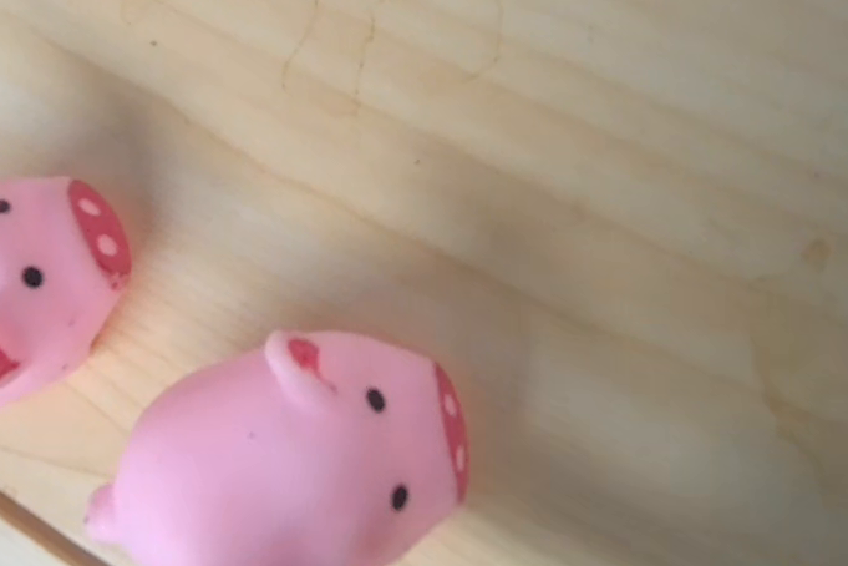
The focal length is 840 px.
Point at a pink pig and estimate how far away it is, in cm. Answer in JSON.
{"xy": [296, 454], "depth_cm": 10.2}
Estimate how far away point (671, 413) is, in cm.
11.3
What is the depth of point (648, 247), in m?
0.12
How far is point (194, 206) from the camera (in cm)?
13.5
